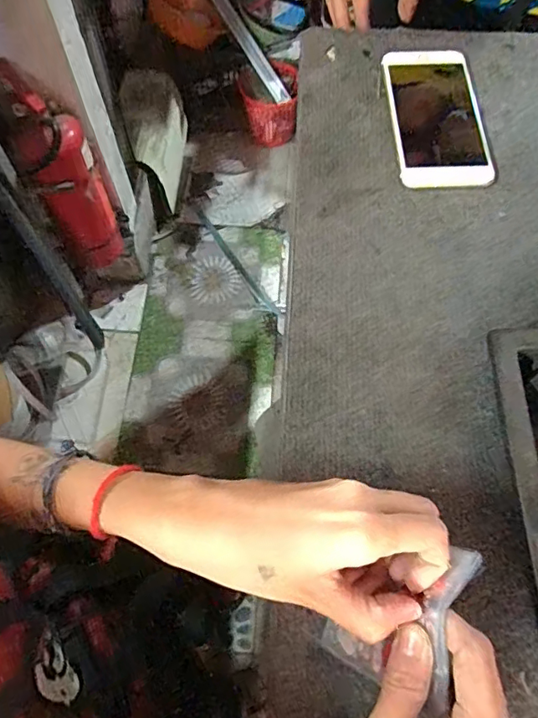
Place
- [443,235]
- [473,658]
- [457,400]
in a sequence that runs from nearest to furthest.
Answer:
[473,658] < [457,400] < [443,235]

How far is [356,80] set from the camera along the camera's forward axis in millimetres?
478

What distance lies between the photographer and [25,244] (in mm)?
1150

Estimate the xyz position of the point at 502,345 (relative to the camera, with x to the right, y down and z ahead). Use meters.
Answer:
(0.145, -0.008, 0.319)

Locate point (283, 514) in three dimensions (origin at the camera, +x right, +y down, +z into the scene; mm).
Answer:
(6, 71, 233)

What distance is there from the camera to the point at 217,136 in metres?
1.71

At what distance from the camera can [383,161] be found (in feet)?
1.43

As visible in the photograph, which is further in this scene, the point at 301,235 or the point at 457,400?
the point at 301,235

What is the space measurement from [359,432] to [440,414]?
0.06 m

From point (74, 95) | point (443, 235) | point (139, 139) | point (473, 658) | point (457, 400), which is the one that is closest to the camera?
point (473, 658)

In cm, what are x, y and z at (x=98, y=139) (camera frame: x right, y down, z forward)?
(-37.0, -47.5, 113.6)

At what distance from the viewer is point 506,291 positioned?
1.268 feet

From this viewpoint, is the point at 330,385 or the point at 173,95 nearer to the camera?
the point at 330,385

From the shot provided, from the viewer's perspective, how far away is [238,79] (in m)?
1.71

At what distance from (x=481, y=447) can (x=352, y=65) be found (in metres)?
0.37

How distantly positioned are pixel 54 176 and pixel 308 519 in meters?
1.02

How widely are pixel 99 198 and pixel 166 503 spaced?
1.11 metres

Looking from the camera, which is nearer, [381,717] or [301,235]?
[381,717]

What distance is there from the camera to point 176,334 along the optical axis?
1.49 m

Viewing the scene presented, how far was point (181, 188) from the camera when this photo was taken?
165.5 centimetres

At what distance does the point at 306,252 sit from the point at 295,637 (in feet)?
0.87

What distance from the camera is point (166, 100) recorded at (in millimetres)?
1563

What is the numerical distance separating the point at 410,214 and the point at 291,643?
1.050 ft
